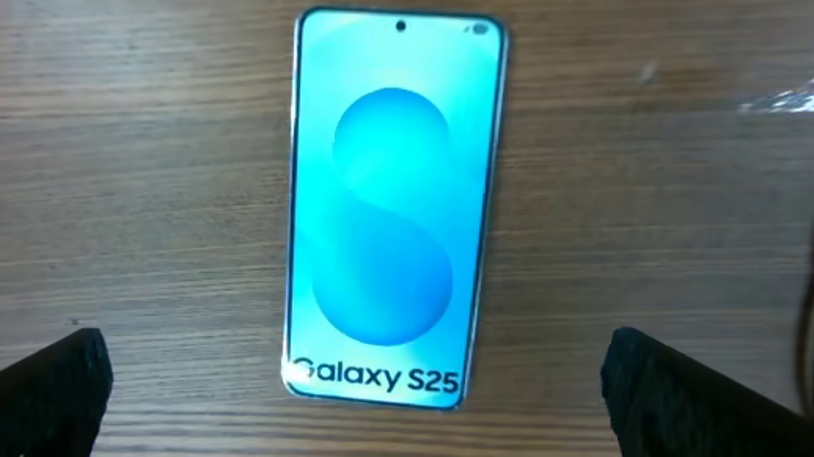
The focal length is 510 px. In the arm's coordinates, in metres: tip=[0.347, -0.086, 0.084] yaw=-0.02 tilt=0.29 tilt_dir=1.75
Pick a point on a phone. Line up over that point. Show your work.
Phone: at (399, 71)
Going straight down, the gripper lands at: (373, 227)
Gap right in the picture ≈ 0.008 m
Gap up in the picture ≈ 0.055 m
Picture right, in the arm's axes = (cos(yaw), sin(yaw)) = (cos(-0.02), sin(-0.02)) = (1.000, -0.020)
Picture up, in the arm's axes = (-sin(yaw), cos(yaw)) = (0.020, 1.000)
Move = gap right · picture right + gap up · picture up = 0.008 · (1.000, -0.020) + 0.055 · (0.020, 1.000) = (0.009, 0.055) m
New position = tip + move = (0.347, -0.086) + (0.009, 0.055) = (0.356, -0.031) m
Length of the move = √(0.009² + 0.055²) = 0.056 m
Lined up before moving (within 0.02 m)? 0.056 ≥ 0.02, so no
